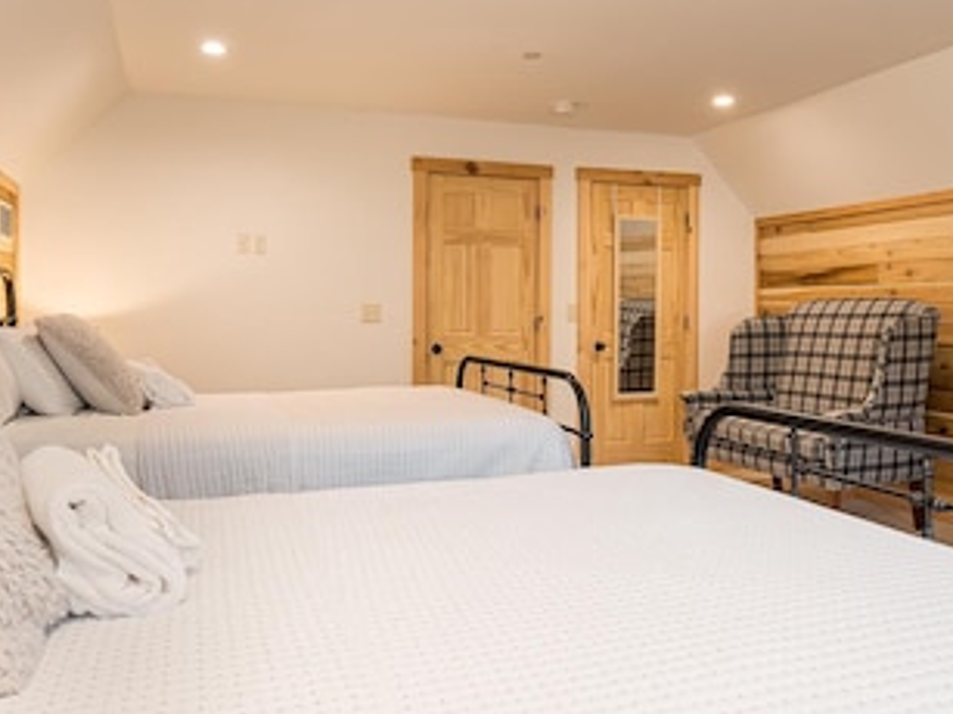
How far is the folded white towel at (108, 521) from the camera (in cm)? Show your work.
Endpoints: (38, 534), (191, 534)
Actual size ≈ 20.8 cm
Size in pixels = 191 − 38 = 153 px
Focal length ≈ 860 px
Distance from the camera = focal length × actual size ÷ size in pixels = 860 × 20.8 ÷ 153 = 116.9 cm
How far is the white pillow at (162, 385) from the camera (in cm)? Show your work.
Endpoints: (130, 362), (193, 403)
Actual size ≈ 27.8 cm
Size in pixels = √((193 − 130)² + (403 − 362)²) = 75 px
Distance from the camera = focal length × actual size ÷ size in pixels = 860 × 27.8 ÷ 75 = 318.8 cm
